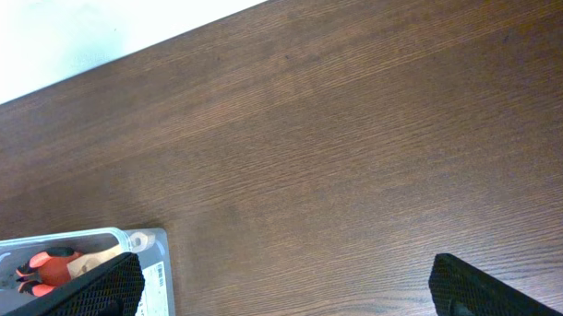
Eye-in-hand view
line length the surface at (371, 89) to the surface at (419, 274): 22.5 centimeters
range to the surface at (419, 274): 33.8 centimeters
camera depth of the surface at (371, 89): 37.1 centimeters
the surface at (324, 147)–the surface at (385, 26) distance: 17.4 centimeters
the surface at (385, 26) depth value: 37.8 centimeters
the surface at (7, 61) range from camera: 38.5 centimeters
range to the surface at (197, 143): 40.5 centimeters
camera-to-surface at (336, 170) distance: 36.8 centimeters
